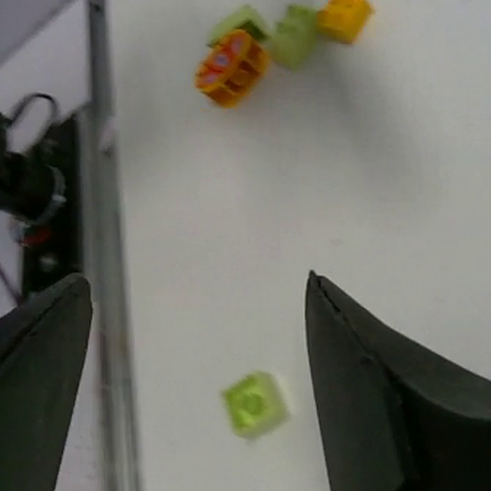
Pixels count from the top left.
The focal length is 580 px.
The width of the orange lego near x=233, y=66 is 62 mm.
The real width of the green brick near x=257, y=411 is roughly 37 mm.
The camera sees the orange lego near x=233, y=66 at a depth of 485 mm.
Measured in 3D, the distance from the green brick near x=257, y=411 to the orange lego near x=233, y=66 is 278 mm.
